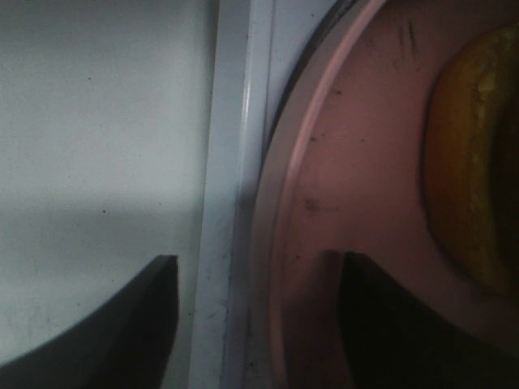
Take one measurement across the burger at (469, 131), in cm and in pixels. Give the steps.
Physical span ≈ 8.5 cm
Opposite edges: (469, 42), (469, 276)
Span in the image = 276 − 42 = 234 px
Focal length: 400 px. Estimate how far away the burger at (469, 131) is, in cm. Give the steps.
Distance from the camera = focal length × physical span / span in the image = 400 × 8.5 / 234 = 14.5 cm
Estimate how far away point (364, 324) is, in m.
0.098
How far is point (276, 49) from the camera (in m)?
0.131
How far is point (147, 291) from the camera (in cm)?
9.2
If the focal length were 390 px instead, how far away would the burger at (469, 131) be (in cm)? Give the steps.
Distance from the camera = focal length × physical span / span in the image = 390 × 8.5 / 234 = 14.2 cm
